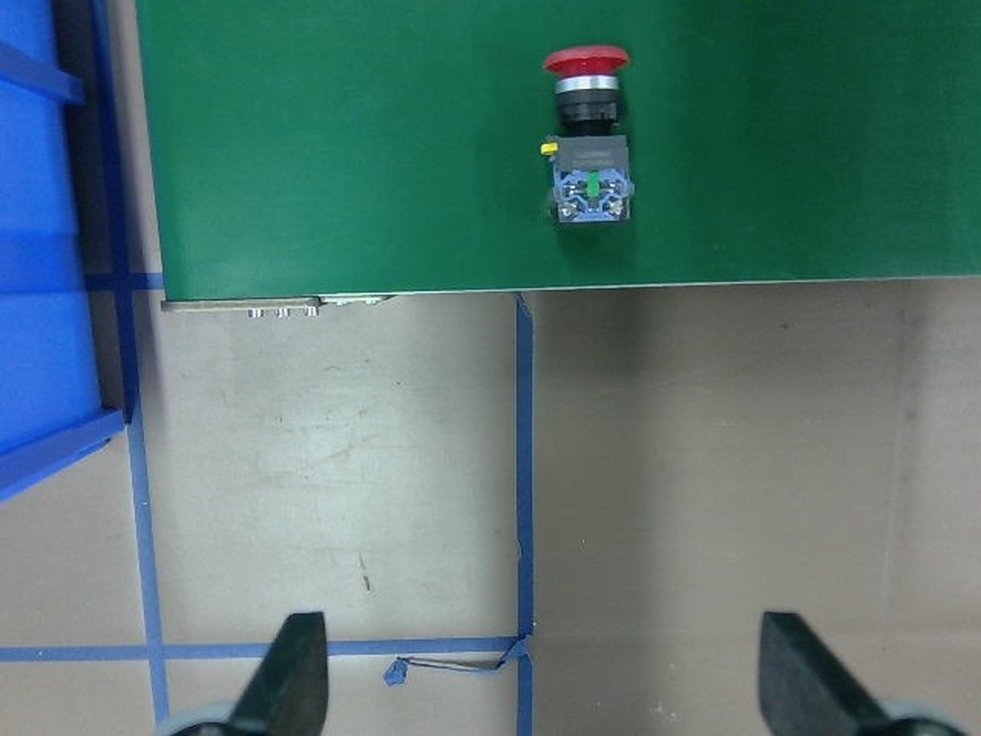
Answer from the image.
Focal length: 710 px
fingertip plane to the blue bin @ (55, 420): 8.7 inches
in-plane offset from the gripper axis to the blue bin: 9.8 inches left and 0.2 inches up
